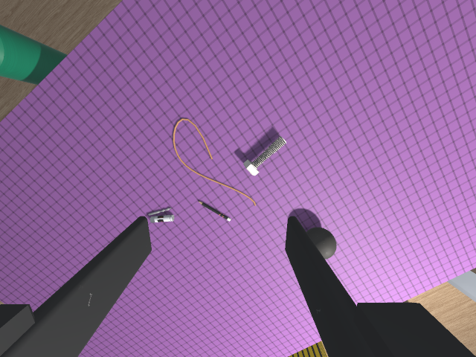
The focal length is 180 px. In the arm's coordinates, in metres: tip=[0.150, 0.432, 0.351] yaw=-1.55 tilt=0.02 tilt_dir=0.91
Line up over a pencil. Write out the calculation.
Pencil: at (215, 210)
Going straight down, the gripper lands at: (233, 159)
Gap right in the image ≈ -0.039 m
Gap up in the image ≈ -0.116 m
Image right, in the arm's axes = (cos(yaw), sin(yaw)) = (cos(-1.55), sin(-1.55)) = (0.021, -1.000)
Image up, in the arm's axes = (-sin(yaw), cos(yaw)) = (1.000, 0.021)
Move = gap right × image right + gap up × image up = -0.039 × (0.021, -1.000) + (-0.116) × (1.000, 0.021) = (-0.117, 0.037) m
New position = tip + move = (0.150, 0.432) + (-0.117, 0.037) = (0.033, 0.469) m
Length of the move = √((-0.117)² + 0.037²) = 0.123 m
Lined up already (within 0.02 m)? 0.123 ≥ 0.02, so no
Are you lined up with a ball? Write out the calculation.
Ball: at (323, 241)
Going straight down, the gripper lands at: (233, 159)
Gap right in the image ≈ 0.185 m
Gap up in the image ≈ -0.157 m
Image right, in the arm's axes = (cos(yaw), sin(yaw)) = (cos(-1.55), sin(-1.55)) = (0.021, -1.000)
Image up, in the arm's axes = (-sin(yaw), cos(yaw)) = (1.000, 0.021)
Move = gap right × image right + gap up × image up = 0.185 × (0.021, -1.000) + (-0.157) × (1.000, 0.021) = (-0.153, -0.188) m
New position = tip + move = (0.150, 0.432) + (-0.153, -0.188) = (-0.003, 0.244) m
Length of the move = √((-0.153)² + (-0.188)²) = 0.242 m
Lined up (within 0.02 m)? 0.242 ≥ 0.02, so no
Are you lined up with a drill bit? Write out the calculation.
Drill bit: at (158, 212)
Going straight down, the gripper lands at: (233, 159)
Gap right in the image ≈ -0.171 m
Gap up in the image ≈ -0.122 m
Image right, in the arm's axes = (cos(yaw), sin(yaw)) = (cos(-1.55), sin(-1.55)) = (0.021, -1.000)
Image up, in the arm's axes = (-sin(yaw), cos(yaw)) = (1.000, 0.021)
Move = gap right × image right + gap up × image up = -0.171 × (0.021, -1.000) + (-0.122) × (1.000, 0.021) = (-0.126, 0.168) m
New position = tip + move = (0.150, 0.432) + (-0.126, 0.168) = (0.024, 0.600) m
Length of the move = √((-0.126)² + 0.168²) = 0.210 m
Lined up (within 0.02 m)? 0.210 ≥ 0.02, so no
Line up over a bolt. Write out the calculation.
Bolt: at (268, 152)
Going straight down, the gripper lands at: (233, 159)
Gap right in the image ≈ 0.071 m
Gap up in the image ≈ 0.019 m
Image right, in the arm's axes = (cos(yaw), sin(yaw)) = (cos(-1.55), sin(-1.55)) = (0.021, -1.000)
Image up, in the arm's axes = (-sin(yaw), cos(yaw)) = (1.000, 0.021)
Move = gap right × image right + gap up × image up = 0.071 × (0.021, -1.000) + 0.019 × (1.000, 0.021) = (0.020, -0.071) m
New position = tip + move = (0.150, 0.432) + (0.020, -0.071) = (0.170, 0.361) m
Length of the move = √(0.020² + (-0.071)²) = 0.074 m
Lined up already (within 0.02 m)? 0.074 ≥ 0.02, so no
